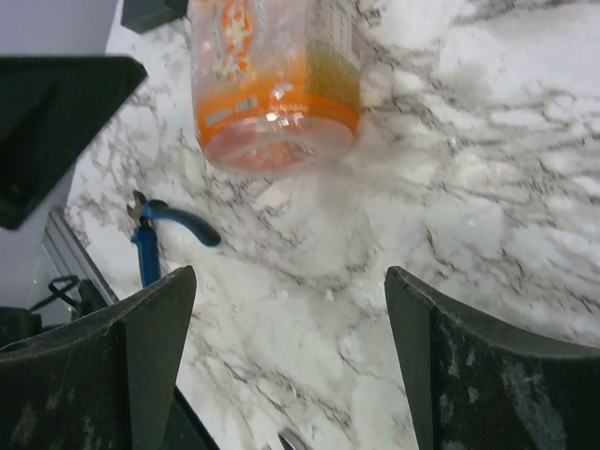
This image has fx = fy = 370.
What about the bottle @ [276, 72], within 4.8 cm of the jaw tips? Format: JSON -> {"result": false}
